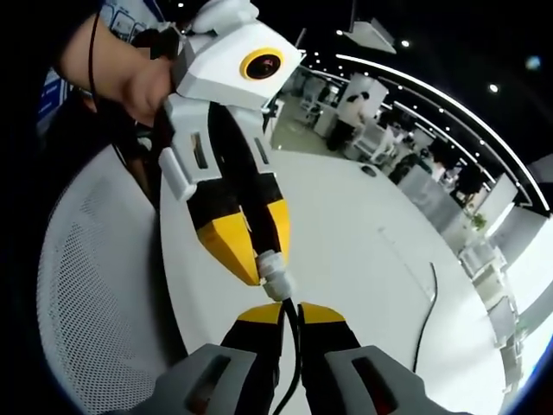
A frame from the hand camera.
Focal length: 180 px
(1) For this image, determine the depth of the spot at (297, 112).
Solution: I'd say 4.41 meters.
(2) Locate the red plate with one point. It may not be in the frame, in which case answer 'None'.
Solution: None
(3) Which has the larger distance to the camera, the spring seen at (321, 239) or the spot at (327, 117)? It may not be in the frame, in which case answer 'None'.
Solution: None
